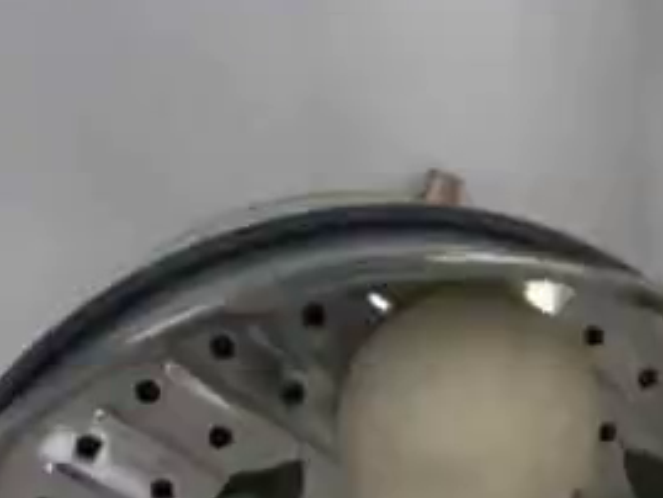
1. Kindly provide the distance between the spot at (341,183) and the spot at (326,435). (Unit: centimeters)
About 16.7 cm
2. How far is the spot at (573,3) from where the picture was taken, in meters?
About 0.384 m
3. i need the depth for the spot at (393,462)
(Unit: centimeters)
About 20.7 cm
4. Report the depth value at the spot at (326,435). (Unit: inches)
About 9.5 in
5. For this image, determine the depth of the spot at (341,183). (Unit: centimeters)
About 38.4 cm
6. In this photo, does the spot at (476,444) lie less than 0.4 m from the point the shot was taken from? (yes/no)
Yes
